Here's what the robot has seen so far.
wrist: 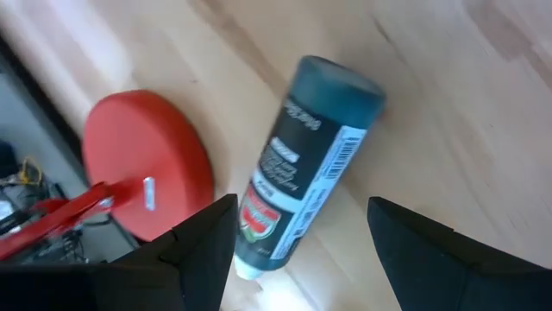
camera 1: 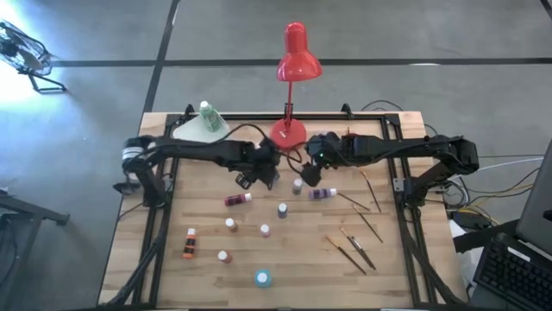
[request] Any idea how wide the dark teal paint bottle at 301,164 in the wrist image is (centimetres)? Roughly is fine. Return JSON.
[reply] {"result_cm": 4}
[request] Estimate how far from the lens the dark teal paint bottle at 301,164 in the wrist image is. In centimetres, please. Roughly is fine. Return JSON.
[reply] {"result_cm": 15}
